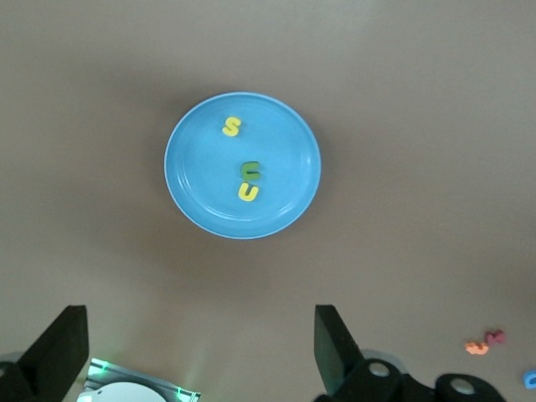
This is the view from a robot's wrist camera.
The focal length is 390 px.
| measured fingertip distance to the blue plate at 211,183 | 13.9 in |
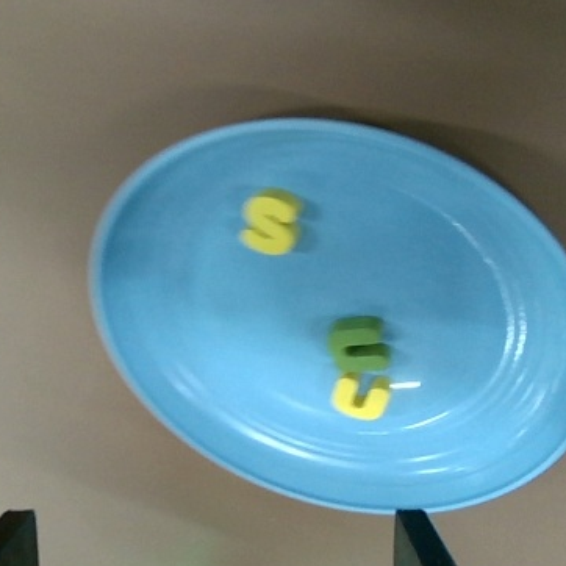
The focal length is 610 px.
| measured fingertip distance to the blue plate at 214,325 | 4.6 in |
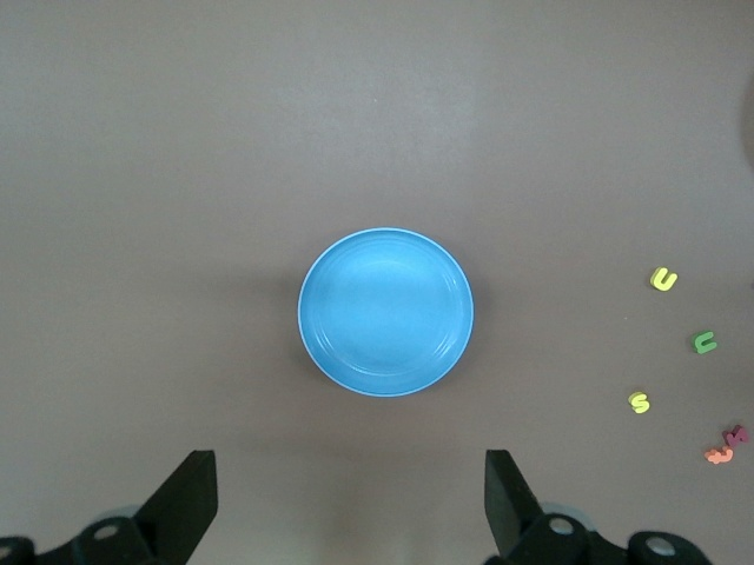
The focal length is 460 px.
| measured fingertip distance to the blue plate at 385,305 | 14.5 in |
